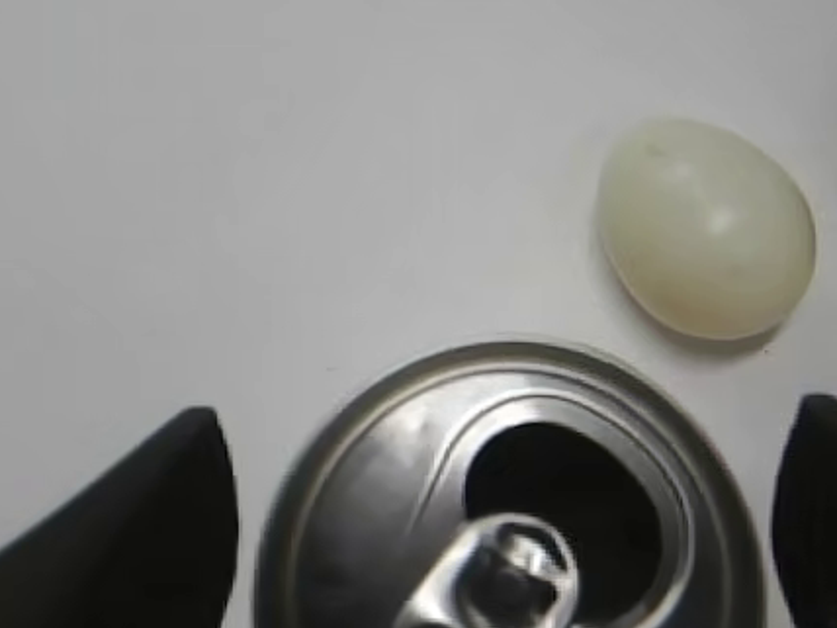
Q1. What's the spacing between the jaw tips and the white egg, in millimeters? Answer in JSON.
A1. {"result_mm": 85}

